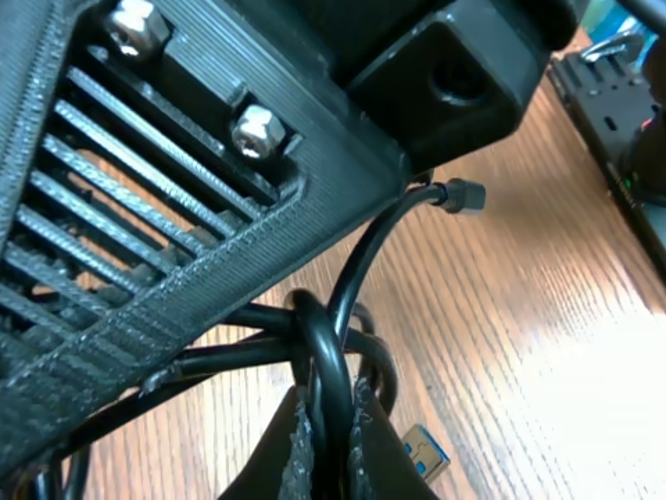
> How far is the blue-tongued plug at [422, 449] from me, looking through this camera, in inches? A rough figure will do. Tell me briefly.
About 12 inches from the camera.
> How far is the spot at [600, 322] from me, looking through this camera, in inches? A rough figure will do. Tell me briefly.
About 13 inches from the camera.
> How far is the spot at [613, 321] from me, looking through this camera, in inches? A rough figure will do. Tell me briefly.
About 13 inches from the camera.
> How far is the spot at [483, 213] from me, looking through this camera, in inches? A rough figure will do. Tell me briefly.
About 15 inches from the camera.
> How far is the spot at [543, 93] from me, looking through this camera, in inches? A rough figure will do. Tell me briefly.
About 17 inches from the camera.
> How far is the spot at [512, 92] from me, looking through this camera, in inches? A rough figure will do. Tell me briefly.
About 2 inches from the camera.
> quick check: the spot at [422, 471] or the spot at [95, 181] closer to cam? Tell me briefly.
The spot at [95, 181] is nearer the lens.
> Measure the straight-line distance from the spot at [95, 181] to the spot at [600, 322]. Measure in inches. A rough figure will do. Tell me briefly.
Looks like 14 inches.
